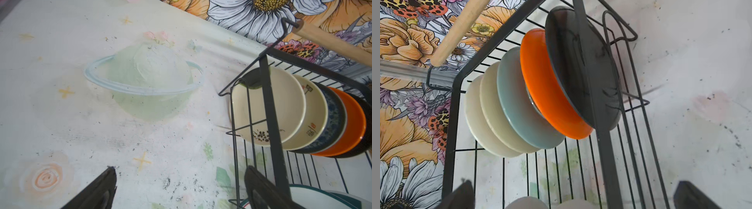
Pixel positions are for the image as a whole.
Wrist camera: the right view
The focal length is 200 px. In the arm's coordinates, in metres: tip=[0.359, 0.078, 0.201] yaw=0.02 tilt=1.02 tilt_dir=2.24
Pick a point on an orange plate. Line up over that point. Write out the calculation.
Orange plate: at (541, 85)
Going straight down, the gripper lands at: (693, 161)
Gap right in the image ≈ -0.086 m
Gap up in the image ≈ 0.070 m
Image right, in the arm's axes = (cos(yaw), sin(yaw)) = (cos(0.02), sin(0.02)) = (1.000, 0.020)
Image up, in the arm's axes = (-sin(yaw), cos(yaw)) = (-0.020, 1.000)
Move = gap right × image right + gap up × image up = -0.086 × (1.000, 0.020) + 0.070 × (-0.020, 1.000) = (-0.087, 0.068) m
Goal = tip + move = (0.359, 0.078) + (-0.087, 0.068) = (0.272, 0.146) m
Length of the move = √((-0.087)² + 0.068²) = 0.110 m
Lined up before moving (within 0.02 m)? 0.110 ≥ 0.02, so no
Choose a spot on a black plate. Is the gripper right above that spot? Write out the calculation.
Black plate: at (563, 53)
Going straight down, the gripper lands at: (693, 161)
Gap right in the image ≈ -0.061 m
Gap up in the image ≈ 0.096 m
Image right, in the arm's axes = (cos(yaw), sin(yaw)) = (cos(0.02), sin(0.02)) = (1.000, 0.020)
Image up, in the arm's axes = (-sin(yaw), cos(yaw)) = (-0.020, 1.000)
Move = gap right × image right + gap up × image up = -0.061 × (1.000, 0.020) + 0.096 × (-0.020, 1.000) = (-0.063, 0.095) m
Goal = tip + move = (0.359, 0.078) + (-0.063, 0.095) = (0.296, 0.173) m
Length of the move = √((-0.063)² + 0.095²) = 0.114 m
Lined up (within 0.02 m)? 0.114 ≥ 0.02, so no
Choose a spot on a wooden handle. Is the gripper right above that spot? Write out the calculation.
Wooden handle: at (478, 6)
Going straight down, the gripper lands at: (693, 161)
Gap right in the image ≈ -0.151 m
Gap up in the image ≈ 0.162 m
Image right, in the arm's axes = (cos(yaw), sin(yaw)) = (cos(0.02), sin(0.02)) = (1.000, 0.020)
Image up, in the arm's axes = (-sin(yaw), cos(yaw)) = (-0.020, 1.000)
Move = gap right × image right + gap up × image up = -0.151 × (1.000, 0.020) + 0.162 × (-0.020, 1.000) = (-0.154, 0.159) m
Goal = tip + move = (0.359, 0.078) + (-0.154, 0.159) = (0.205, 0.237) m
Length of the move = √((-0.154)² + 0.159²) = 0.221 m
Lined up (within 0.02 m)? 0.221 ≥ 0.02, so no
